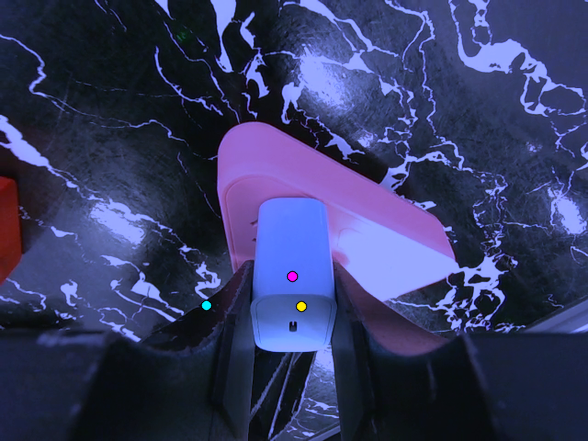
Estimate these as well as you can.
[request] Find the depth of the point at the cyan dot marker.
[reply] 3.9 in
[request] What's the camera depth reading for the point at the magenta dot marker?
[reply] 4.6 in
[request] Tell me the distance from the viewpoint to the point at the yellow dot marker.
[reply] 4.6 in
